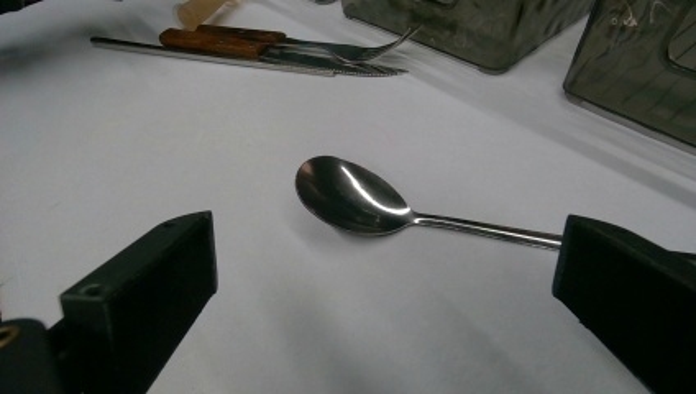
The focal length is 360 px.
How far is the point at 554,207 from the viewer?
0.469 feet

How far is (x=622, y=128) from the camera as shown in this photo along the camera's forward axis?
16.5 centimetres

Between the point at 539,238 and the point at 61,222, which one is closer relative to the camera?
the point at 539,238

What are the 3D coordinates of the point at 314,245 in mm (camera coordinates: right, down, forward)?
(-14, 20, 149)

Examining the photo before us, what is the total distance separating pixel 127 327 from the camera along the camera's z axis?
0.058m

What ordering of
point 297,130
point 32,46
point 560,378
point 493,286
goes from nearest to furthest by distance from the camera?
point 560,378
point 493,286
point 297,130
point 32,46

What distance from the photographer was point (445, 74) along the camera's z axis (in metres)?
0.214

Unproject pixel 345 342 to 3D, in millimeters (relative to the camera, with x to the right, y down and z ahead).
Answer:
(-1, 50, 122)

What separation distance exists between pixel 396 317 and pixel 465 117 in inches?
4.43

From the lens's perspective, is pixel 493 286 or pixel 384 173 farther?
pixel 384 173

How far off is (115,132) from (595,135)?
10.70 inches

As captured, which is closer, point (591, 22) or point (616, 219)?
point (616, 219)

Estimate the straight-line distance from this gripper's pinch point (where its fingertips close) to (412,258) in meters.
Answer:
0.035

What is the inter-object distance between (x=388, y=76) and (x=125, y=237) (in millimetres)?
169

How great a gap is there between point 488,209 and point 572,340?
0.055m

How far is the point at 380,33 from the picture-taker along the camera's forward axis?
259 mm

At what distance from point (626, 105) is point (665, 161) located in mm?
36

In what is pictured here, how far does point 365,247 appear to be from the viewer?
0.145m

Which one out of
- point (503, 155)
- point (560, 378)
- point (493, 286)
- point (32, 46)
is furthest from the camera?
point (32, 46)

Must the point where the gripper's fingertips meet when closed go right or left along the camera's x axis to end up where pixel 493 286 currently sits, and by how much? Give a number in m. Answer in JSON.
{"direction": "right", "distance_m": 0.043}

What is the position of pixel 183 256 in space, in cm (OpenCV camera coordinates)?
(-3.4, 1.2, 7.3)

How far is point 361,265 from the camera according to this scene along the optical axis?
5.52 inches

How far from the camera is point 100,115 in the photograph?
0.799 feet

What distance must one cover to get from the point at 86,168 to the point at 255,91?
0.110m

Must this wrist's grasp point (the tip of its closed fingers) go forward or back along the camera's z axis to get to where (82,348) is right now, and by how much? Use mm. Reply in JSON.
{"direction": "back", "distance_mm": 57}

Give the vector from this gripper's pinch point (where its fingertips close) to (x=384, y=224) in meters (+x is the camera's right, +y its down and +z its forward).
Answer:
(0.006, 0.005, 0.035)

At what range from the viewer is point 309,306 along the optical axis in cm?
13.2
